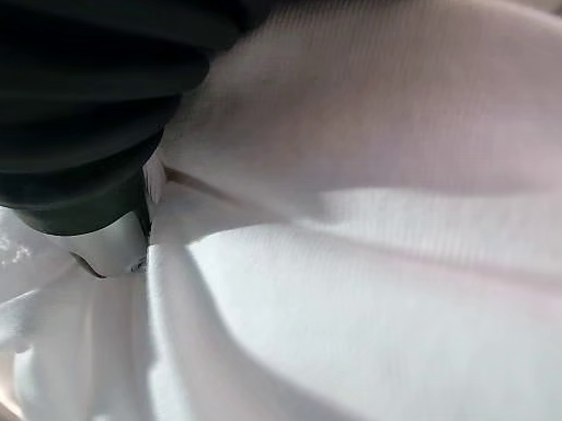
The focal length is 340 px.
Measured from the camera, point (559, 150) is 9.5 cm away.
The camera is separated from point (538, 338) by 8.9 cm.
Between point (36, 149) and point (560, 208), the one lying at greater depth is point (560, 208).
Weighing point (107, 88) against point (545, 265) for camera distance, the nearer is point (107, 88).
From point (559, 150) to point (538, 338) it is 4.8 cm.
